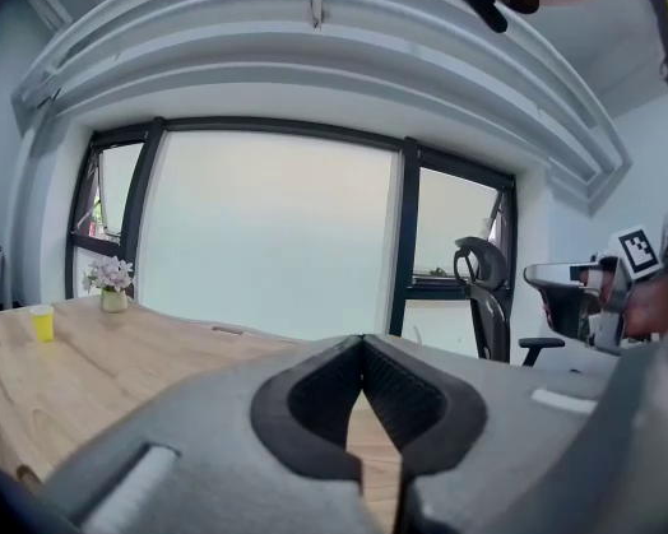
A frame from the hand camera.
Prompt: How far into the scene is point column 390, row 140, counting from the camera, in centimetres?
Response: 96.3 centimetres.

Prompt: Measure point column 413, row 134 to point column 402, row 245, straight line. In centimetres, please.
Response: 65.9 centimetres.

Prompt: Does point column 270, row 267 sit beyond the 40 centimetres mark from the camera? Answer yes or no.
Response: Yes.

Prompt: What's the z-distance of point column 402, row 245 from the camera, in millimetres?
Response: 965 millimetres.

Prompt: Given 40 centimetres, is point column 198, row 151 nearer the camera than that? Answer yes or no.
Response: No.

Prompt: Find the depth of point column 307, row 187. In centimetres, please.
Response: 103.1 centimetres.

